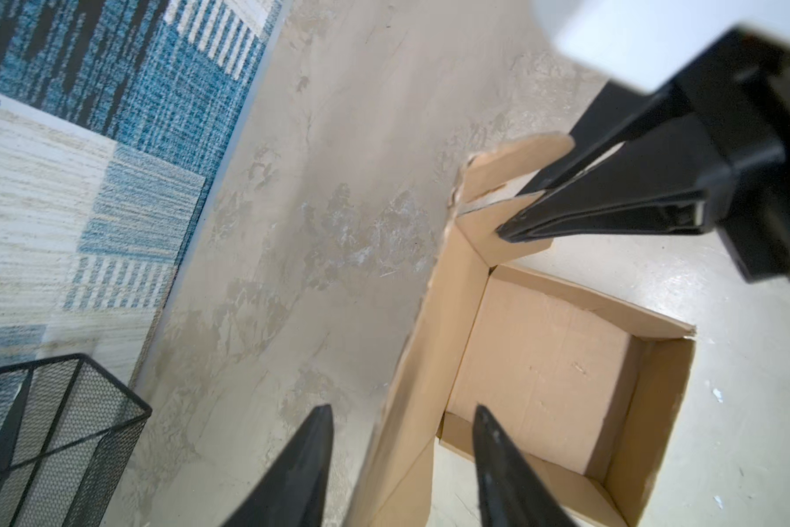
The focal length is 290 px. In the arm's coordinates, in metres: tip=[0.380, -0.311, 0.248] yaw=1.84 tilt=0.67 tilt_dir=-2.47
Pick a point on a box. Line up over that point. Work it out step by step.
Box: at (575, 363)
Where the gripper would land: (460, 337)
Gap right in the image ~ 0.108 m
Gap up in the image ~ -0.019 m
Image right, in the arm's axes = (cos(yaw), sin(yaw)) = (cos(1.84), sin(1.84)) = (-0.266, 0.964)
Image up, in the arm's axes = (-sin(yaw), cos(yaw)) = (-0.964, -0.266)
Move = gap right * image right + gap up * image up = 0.108 * (-0.266, 0.964) + (-0.019) * (-0.964, -0.266) = (-0.010, 0.109) m
Goal = tip + move = (0.380, -0.311) + (-0.010, 0.109) = (0.370, -0.202) m
Length of the move = sqrt((-0.010)**2 + 0.109**2) = 0.109 m
Lined up before the move (within 0.02 m)? 0.109 >= 0.02, so no
